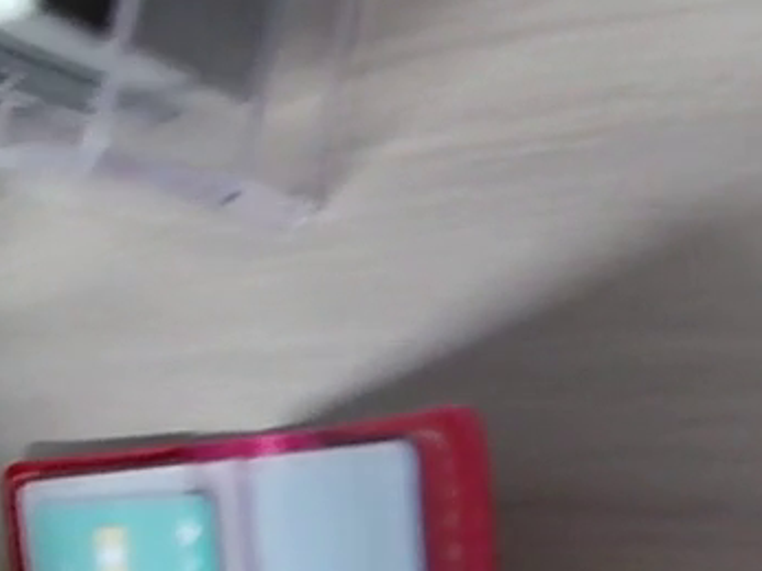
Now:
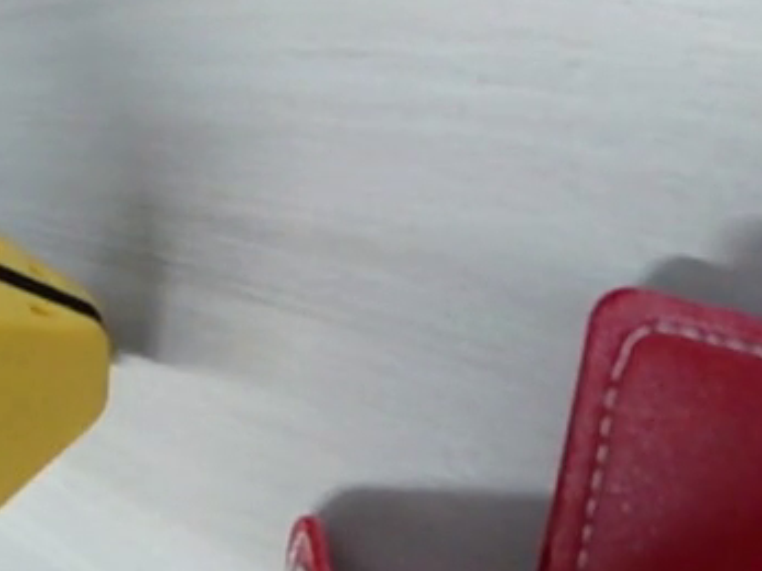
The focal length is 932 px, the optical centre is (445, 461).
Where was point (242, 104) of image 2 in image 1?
out of view
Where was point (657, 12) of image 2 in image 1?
[27, 312]
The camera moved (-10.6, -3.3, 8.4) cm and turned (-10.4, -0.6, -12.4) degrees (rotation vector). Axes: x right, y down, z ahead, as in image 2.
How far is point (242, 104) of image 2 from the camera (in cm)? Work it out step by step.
Match in image 1: out of view, so can't triangulate
Estimated depth ≈ 13.8 cm
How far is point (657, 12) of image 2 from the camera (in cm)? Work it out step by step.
Match in image 1: (27, 312)
Lens distortion: too large to triangulate
Estimated depth ≈ 10.1 cm
